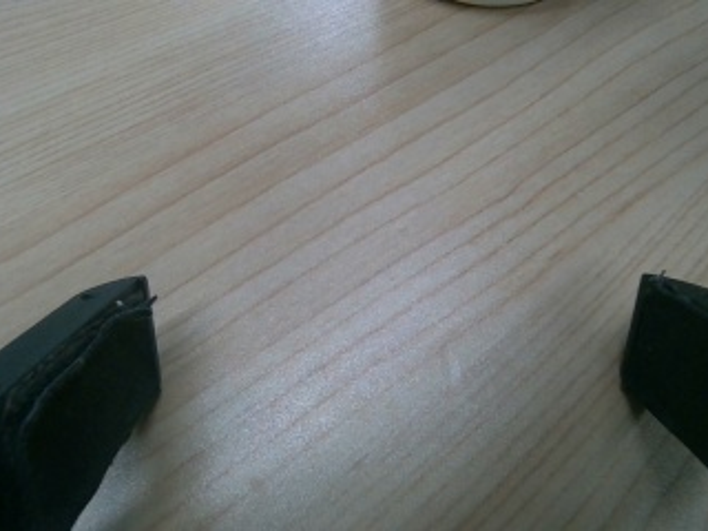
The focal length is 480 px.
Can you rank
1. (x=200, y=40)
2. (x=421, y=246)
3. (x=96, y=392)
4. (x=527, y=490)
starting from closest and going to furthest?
(x=96, y=392) < (x=527, y=490) < (x=421, y=246) < (x=200, y=40)

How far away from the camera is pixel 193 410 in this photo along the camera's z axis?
0.312ft

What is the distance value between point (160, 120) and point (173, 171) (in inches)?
0.71

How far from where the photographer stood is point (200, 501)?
8.8 centimetres

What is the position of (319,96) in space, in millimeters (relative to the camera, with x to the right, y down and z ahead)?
(-10, -47, 133)

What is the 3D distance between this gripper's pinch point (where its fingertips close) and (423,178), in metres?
0.033

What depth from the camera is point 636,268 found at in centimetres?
11.2

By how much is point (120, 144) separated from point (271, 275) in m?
0.057

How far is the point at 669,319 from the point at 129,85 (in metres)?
0.140

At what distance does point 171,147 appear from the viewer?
12.4 cm

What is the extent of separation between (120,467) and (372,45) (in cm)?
12.7

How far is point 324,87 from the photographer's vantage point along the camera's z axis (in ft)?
0.442

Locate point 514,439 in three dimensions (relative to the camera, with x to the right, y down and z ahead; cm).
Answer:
(3.1, 3.4, 9.4)

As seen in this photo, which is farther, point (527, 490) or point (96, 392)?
point (527, 490)

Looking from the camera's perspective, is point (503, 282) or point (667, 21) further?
point (667, 21)

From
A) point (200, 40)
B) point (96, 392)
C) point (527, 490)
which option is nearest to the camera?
point (96, 392)

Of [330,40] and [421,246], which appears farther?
[330,40]

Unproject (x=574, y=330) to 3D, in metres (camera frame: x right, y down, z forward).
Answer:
(0.047, 0.014, 0.105)

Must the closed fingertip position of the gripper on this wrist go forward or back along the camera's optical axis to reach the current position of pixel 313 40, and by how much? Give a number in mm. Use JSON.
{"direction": "forward", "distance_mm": 29}

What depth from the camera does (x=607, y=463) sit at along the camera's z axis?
0.093 metres

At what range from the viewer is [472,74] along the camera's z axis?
13.8cm

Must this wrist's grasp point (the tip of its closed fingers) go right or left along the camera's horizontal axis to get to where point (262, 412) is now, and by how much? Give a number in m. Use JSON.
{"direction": "left", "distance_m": 0.024}

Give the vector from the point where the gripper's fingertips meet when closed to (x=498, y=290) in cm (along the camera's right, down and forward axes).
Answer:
(2.6, -0.2, -0.5)

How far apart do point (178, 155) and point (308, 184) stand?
0.035m

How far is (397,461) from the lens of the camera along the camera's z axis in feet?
0.302

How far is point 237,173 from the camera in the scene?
4.75 inches
